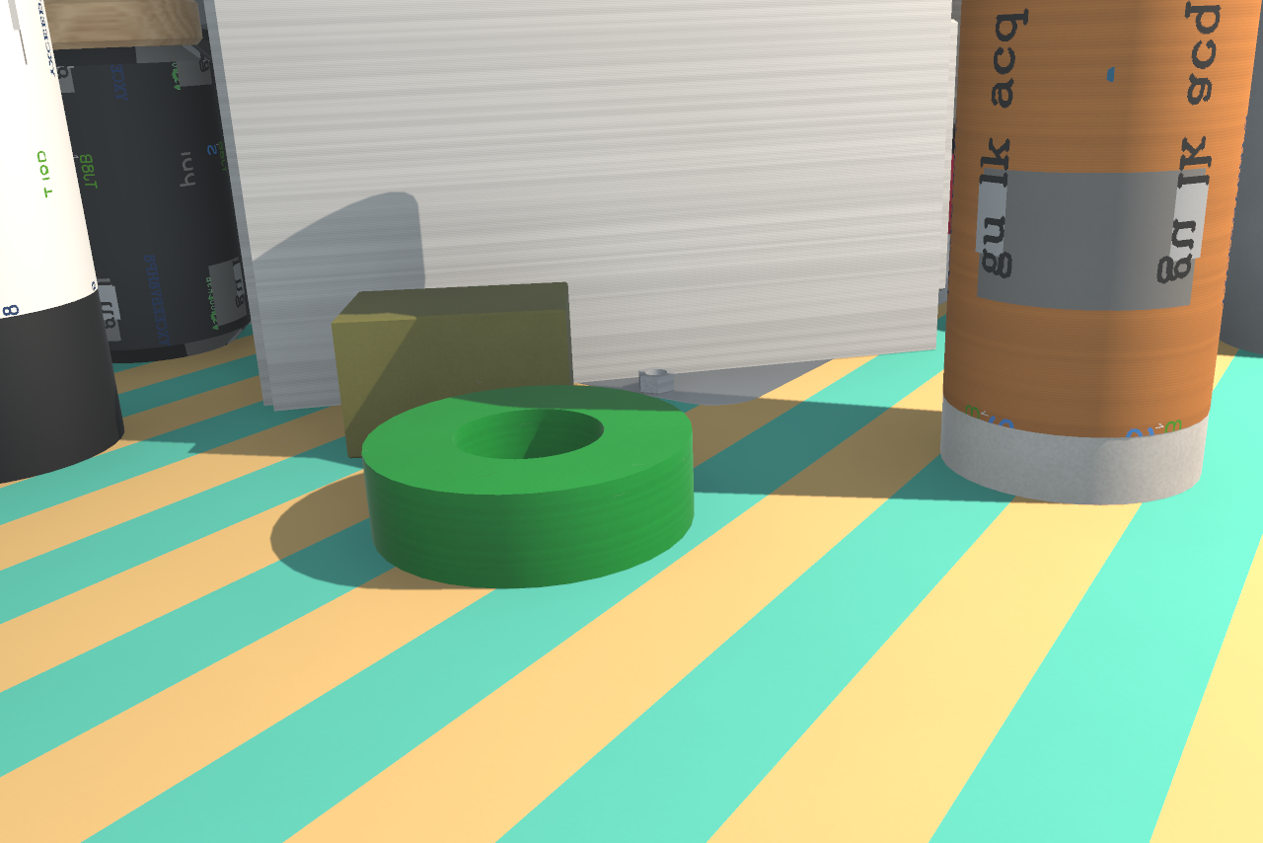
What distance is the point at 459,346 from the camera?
10.97 inches

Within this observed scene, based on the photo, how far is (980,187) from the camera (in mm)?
238

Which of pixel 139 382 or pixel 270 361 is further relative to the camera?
pixel 139 382

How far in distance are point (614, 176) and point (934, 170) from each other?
97mm

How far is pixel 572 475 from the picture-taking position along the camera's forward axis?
0.217 meters

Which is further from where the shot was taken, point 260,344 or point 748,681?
point 260,344

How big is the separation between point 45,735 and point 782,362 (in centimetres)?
23.3

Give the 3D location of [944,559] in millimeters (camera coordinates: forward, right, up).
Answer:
(220, 60, -26)

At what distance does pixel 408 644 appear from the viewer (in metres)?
0.197

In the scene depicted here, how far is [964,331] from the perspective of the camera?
0.250m

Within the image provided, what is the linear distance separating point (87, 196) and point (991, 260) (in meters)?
0.278

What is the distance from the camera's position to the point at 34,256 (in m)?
0.275

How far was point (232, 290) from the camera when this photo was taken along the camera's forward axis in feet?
1.299

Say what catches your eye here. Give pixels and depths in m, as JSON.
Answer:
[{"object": "nut", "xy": [656, 380], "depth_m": 0.326}]

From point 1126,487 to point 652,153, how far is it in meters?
0.157

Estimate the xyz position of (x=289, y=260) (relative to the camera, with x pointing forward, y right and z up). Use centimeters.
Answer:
(31.5, -9.4, 4.4)

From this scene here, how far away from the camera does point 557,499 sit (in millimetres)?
211

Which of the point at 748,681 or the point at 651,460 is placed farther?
the point at 651,460
